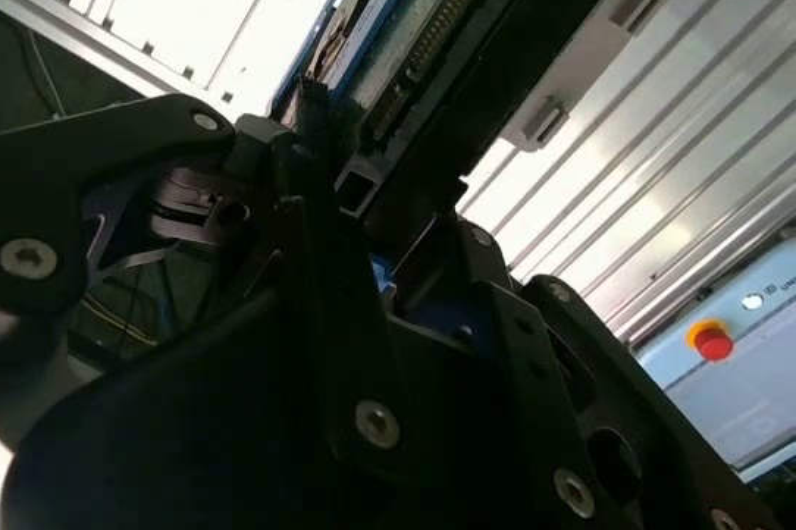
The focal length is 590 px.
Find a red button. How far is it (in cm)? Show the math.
Location: (713, 342)
Opposite edges: (700, 331), (726, 357)
Span in pixels = sqrt((726 - 700)**2 + (357 - 331)**2) = 37 px
Physical span ~ 3.2 cm
Distance = focal length * physical span / span in pixels = 590 * 3.2 / 37 = 51.0 cm
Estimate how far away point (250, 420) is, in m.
0.066
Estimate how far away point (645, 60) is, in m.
0.473
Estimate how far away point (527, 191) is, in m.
0.537
